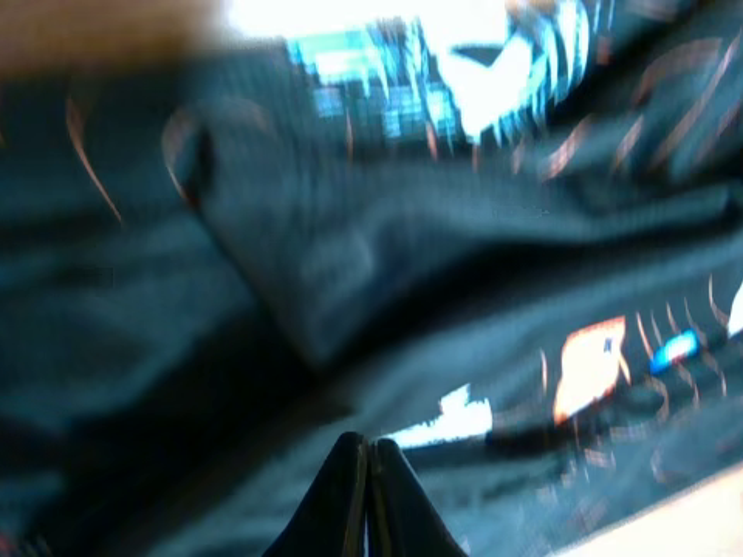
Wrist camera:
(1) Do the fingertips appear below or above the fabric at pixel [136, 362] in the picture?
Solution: Below.
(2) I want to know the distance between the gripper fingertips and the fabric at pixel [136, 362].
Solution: About 2.3 in.
